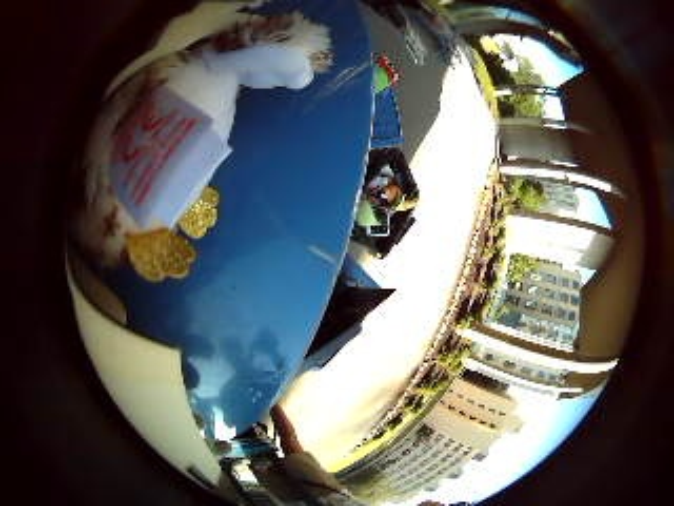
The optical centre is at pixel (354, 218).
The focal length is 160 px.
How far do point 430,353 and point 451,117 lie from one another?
16.426 ft

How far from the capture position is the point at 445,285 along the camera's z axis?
258.5 centimetres

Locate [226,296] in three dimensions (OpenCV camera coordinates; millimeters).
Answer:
(-82, 40, 81)

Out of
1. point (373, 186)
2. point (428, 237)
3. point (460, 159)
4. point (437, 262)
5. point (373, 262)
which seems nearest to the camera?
point (373, 186)

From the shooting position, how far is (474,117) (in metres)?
3.18

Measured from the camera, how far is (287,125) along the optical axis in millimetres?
87

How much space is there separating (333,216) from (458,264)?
3.69m

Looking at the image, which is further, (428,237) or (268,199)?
(428,237)

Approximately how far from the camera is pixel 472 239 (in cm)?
362.2

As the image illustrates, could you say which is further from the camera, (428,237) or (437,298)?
(437,298)

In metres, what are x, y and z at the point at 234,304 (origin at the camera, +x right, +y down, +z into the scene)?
(-0.079, 0.047, 0.084)

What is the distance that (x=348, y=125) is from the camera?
0.12m

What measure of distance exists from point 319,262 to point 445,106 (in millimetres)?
3125

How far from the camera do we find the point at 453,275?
9.341 feet

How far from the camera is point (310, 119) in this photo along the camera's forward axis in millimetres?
96

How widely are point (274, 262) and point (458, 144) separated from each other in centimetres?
335.2

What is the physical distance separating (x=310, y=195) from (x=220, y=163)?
0.205ft

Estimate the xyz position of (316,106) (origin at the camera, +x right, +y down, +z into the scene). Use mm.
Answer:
(-27, -95, 96)

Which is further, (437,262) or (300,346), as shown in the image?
(437,262)

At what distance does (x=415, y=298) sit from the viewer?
179.9 cm

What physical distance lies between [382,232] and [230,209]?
0.81 m

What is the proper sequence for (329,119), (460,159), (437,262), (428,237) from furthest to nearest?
(460,159)
(437,262)
(428,237)
(329,119)

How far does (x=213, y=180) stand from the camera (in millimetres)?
68
